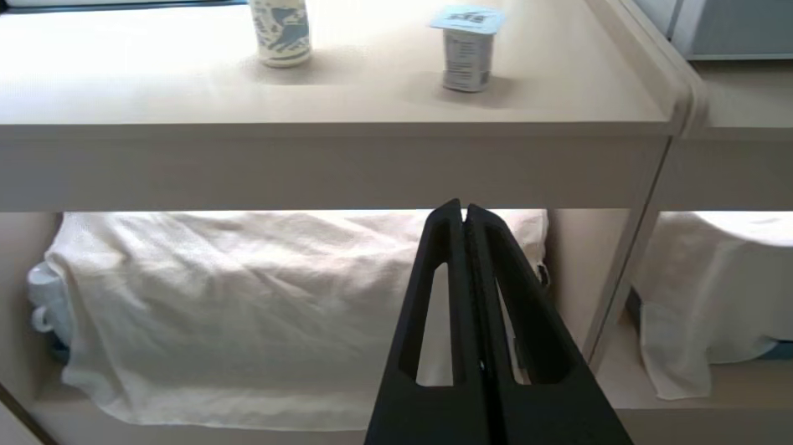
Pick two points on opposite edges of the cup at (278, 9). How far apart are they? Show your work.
Physical size: about 5.1 cm
Edges: (253, 16), (305, 3)
Size in pixels = sqrt((305 - 253)^2 + (16 - 3)^2) = 54 px
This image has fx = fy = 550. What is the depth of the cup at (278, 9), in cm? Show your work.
Depth = focal length * physical size / size in pixels = 550 * 5.1 / 54 = 51.9 cm
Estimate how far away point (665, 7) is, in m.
0.567
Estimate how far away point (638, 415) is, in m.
0.833
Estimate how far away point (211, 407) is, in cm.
81.9
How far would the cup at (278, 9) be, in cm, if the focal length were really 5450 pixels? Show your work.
Depth = focal length * physical size / size in pixels = 5450 * 5.1 / 54 = 514.7 cm
